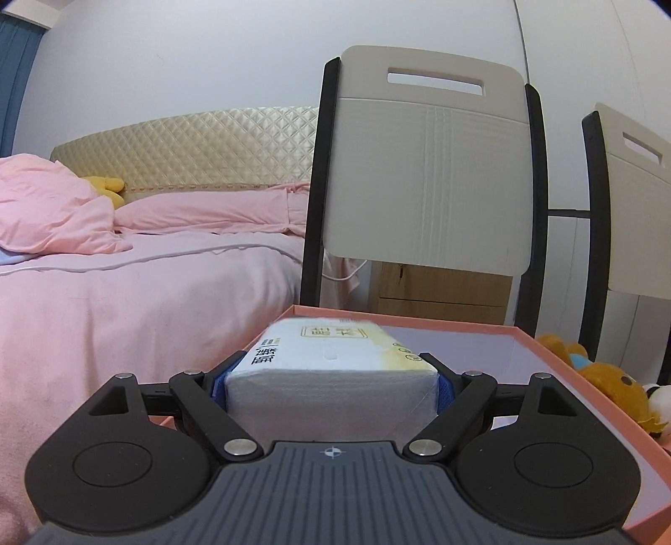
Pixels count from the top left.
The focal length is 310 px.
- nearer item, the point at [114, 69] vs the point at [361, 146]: the point at [361, 146]
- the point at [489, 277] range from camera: 809 mm
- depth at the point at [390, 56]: 379 mm
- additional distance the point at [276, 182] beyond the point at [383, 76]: 746 mm
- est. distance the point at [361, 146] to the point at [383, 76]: 123 mm
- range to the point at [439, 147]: 380 mm
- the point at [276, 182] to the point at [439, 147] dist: 850 mm
